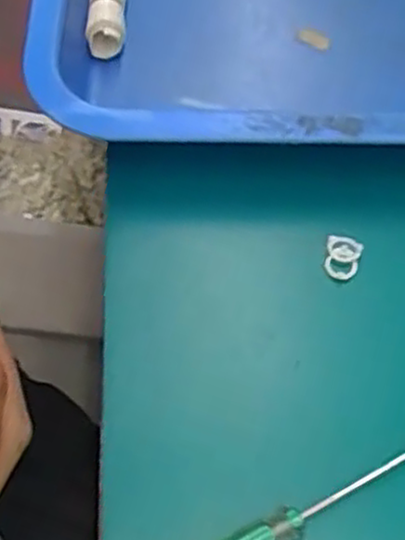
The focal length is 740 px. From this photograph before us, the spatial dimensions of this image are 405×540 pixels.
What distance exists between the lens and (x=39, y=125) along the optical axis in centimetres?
127.0

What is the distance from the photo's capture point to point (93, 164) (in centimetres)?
116.0

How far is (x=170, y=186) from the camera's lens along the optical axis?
1.276 feet

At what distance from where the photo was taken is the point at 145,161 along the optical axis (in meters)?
0.382

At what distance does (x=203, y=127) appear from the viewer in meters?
0.347

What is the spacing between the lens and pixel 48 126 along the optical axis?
1.275m

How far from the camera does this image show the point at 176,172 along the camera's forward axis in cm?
38.7

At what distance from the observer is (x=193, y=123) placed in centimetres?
34.8

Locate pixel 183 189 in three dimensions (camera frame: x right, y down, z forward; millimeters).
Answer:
(-10, -42, 390)

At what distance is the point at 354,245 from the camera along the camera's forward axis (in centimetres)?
35.2
